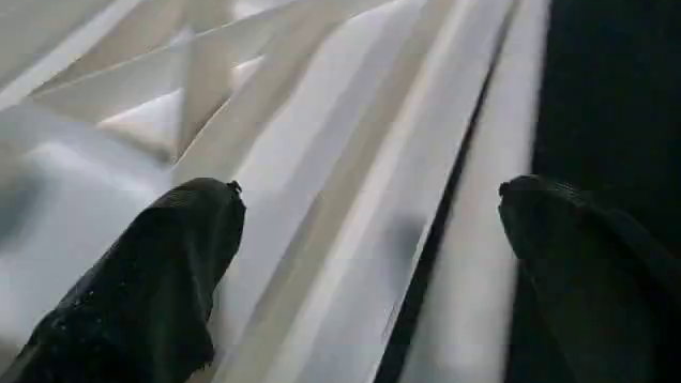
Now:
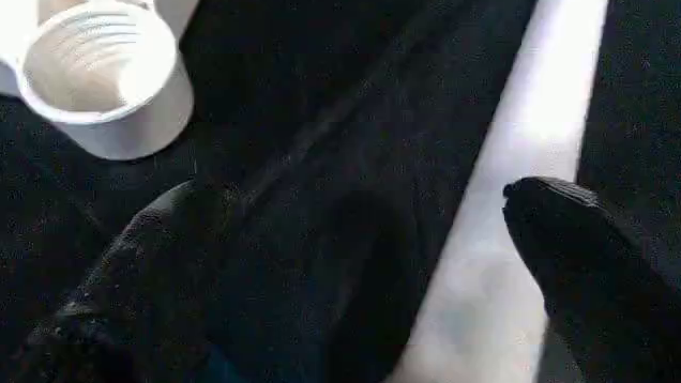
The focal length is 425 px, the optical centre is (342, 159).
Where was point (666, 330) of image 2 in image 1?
on the gripper
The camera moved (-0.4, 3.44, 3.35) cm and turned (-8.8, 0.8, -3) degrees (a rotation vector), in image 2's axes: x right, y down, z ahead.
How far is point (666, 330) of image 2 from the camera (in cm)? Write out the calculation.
Same point in image 1: it moves with the camera, so can't triangulate
Depth ≈ 6.0 cm
